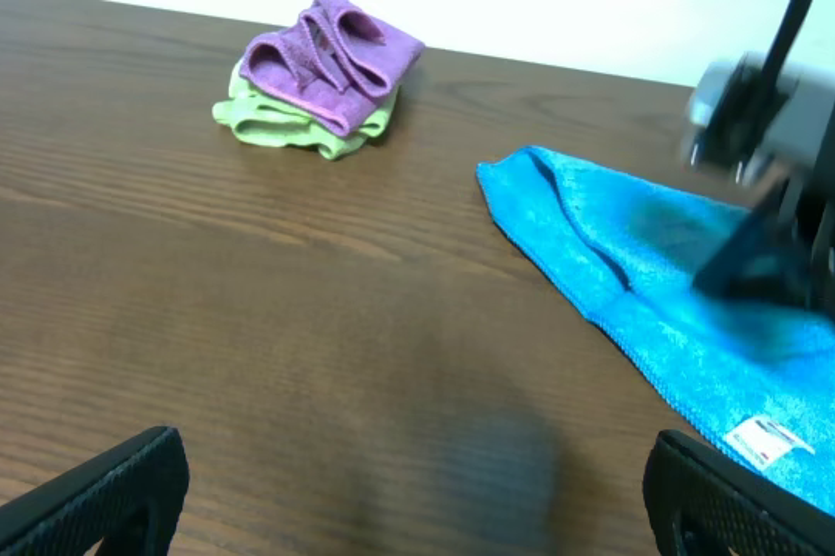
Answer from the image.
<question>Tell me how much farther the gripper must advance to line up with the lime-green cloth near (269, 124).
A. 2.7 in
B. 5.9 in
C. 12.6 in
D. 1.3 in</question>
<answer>C.</answer>
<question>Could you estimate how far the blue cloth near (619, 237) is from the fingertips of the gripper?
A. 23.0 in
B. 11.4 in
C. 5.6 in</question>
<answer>B.</answer>
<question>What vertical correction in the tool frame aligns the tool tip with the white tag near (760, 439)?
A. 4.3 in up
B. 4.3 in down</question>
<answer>B.</answer>
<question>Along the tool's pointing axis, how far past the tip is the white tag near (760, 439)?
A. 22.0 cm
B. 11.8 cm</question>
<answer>B.</answer>
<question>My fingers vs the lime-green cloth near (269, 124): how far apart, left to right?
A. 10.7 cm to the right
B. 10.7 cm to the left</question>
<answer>B.</answer>
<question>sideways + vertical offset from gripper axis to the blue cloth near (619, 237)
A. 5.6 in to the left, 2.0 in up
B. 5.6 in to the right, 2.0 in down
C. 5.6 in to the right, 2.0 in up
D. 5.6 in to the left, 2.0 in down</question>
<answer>B.</answer>
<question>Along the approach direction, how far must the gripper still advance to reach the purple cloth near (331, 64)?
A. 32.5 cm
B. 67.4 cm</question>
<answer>A.</answer>
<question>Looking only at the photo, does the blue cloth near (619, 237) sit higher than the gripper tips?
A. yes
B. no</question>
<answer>A.</answer>
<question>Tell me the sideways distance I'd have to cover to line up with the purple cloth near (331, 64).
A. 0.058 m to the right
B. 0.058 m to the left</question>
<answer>B.</answer>
